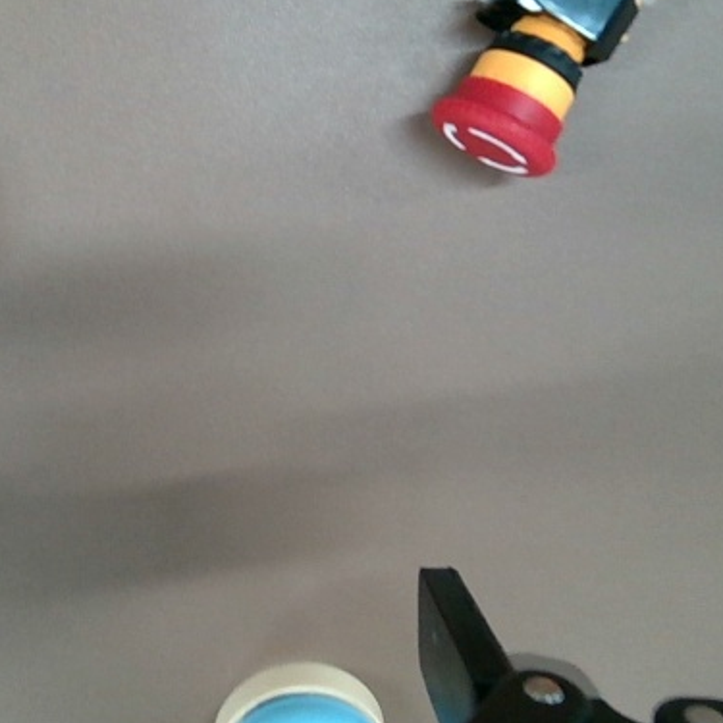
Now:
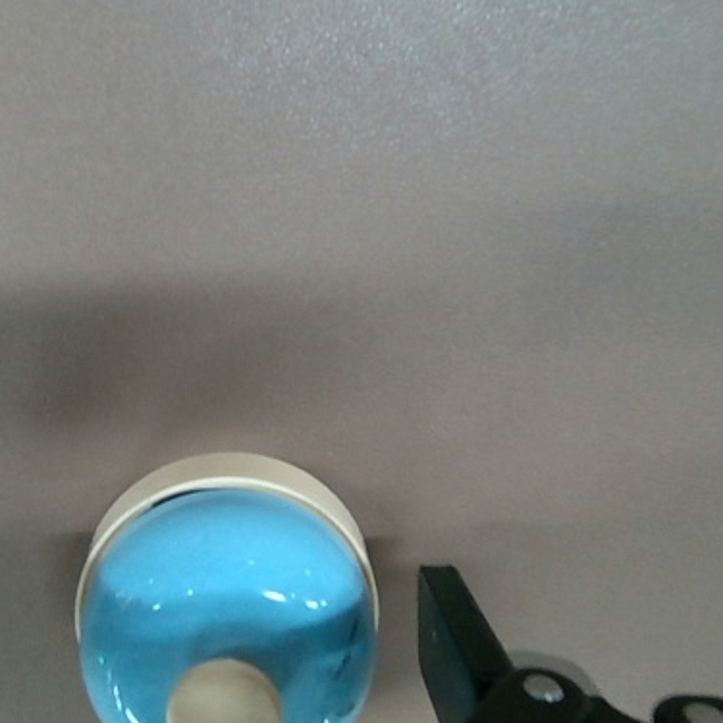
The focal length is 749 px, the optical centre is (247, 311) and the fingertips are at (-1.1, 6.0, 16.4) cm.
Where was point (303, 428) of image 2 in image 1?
[339, 647]
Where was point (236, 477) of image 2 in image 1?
[300, 685]
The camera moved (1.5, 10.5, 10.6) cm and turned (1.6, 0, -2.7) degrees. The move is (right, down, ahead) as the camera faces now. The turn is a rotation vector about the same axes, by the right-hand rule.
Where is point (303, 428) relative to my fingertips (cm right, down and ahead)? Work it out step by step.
Same point in image 1: (339, 647)
Lens distortion: small
Without the rotation = (339, 647) rotated by (-1.6, 0, 2.7) degrees = (324, 676)
Shift in y = 676 − 428 = 248 px
Pixels from centre = 676 − 311 = 365 px
Depth = (focal length × move down − pixels from centre × move ahead) / shift = (749 × 10.5 − 365 × 10.6) / 248 = (7864.5 − 3869) / 248 = 3995.5 / 248 = 16.1 cm
Right of the camera = (x − centre x) × depth / focal length = (303 − 247) × 16.1 / 749 = 1.2 cm
Down from the camera = (y − centre y) × depth / focal length = (428 − 311) × 16.1 / 749 = 2.5 cm
From the fingertips = (right, down, depth) − fingertips = (1.2, 2.5, 16.1) − (-1.1, 6.0, 16.4) = (2.3, -3.5, -0.3) cm
Between the fingers? no
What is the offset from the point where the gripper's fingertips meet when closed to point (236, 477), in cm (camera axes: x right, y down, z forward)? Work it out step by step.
Same point in image 1: (300, 685)
Lens distortion: small
Without the rotation = (300, 685) rotated by (-1.6, 0, 2.7) degrees = (282, 714)
Shift in y = 714 − 477 = 237 px
Pixels from centre = 714 − 311 = 403 px
Depth = (focal length × move down − pixels from centre × move ahead) / shift = (749 × 10.5 − 403 × 10.6) / 237 = (7864.5 − 4271.8) / 237 = 3592.7 / 237 = 15.2 cm
Right of the camera = (x − centre x) × depth / focal length = (236 − 247) × 15.2 / 749 = -0.2 cm
Down from the camera = (y − centre y) × depth / focal length = (477 − 311) × 15.2 / 749 = 3.4 cm
From the fingertips = (right, down, depth) − fingertips = (-0.2, 3.4, 15.2) − (-1.1, 6.0, 16.4) = (0.9, -2.6, -1.2) cm
Between the fingers? no
